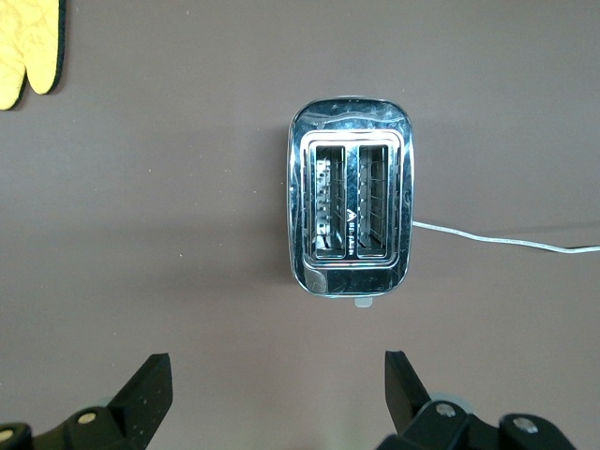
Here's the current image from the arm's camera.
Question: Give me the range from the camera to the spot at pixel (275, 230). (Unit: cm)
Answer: 62.9 cm

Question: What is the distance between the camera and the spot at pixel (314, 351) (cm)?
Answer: 66.1 cm

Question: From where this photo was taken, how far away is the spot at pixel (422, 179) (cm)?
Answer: 61.4 cm

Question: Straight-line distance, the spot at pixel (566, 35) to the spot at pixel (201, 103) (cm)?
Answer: 60.3 cm

